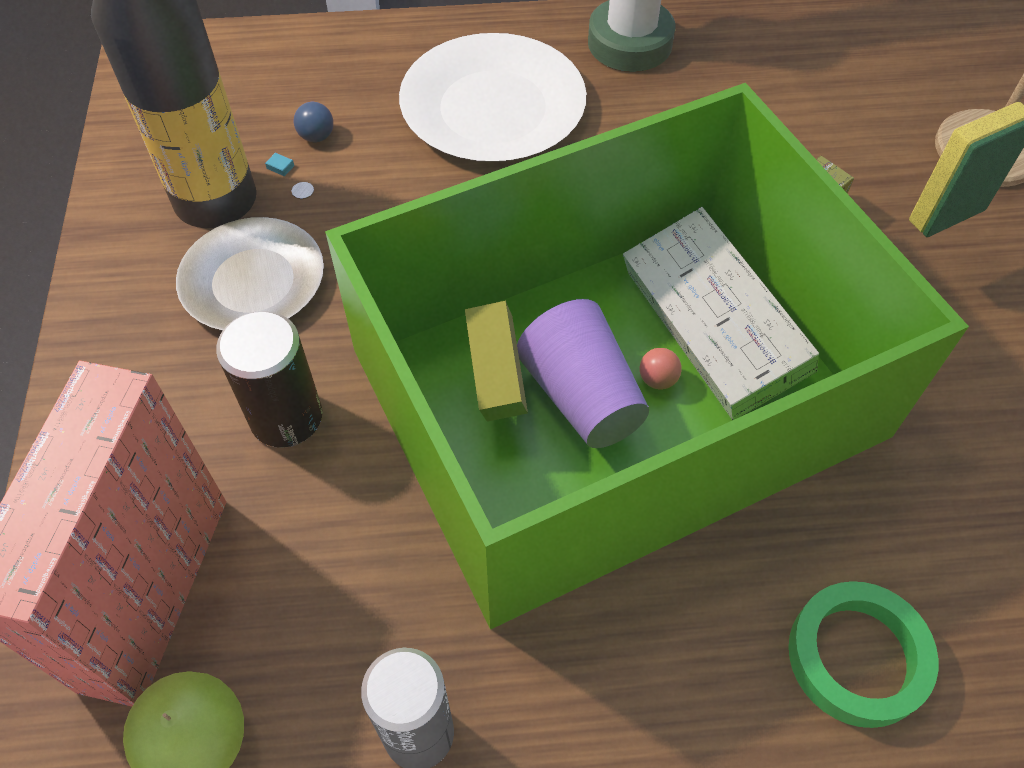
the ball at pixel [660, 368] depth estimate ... 85 cm
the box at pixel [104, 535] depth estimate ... 63 cm
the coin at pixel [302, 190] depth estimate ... 102 cm
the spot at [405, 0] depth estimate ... 223 cm
